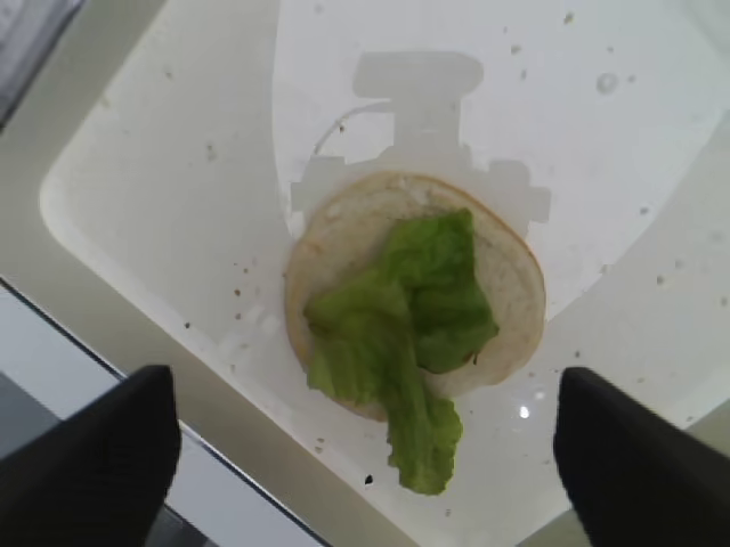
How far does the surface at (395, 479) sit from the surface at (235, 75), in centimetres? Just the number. 16.8
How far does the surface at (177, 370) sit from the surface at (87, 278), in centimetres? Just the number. 4.8
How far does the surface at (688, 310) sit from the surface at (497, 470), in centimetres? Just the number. 9.4
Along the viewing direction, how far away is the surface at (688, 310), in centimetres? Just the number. 19.5
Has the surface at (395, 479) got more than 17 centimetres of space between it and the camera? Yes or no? yes
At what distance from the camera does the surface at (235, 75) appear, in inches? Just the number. 7.2
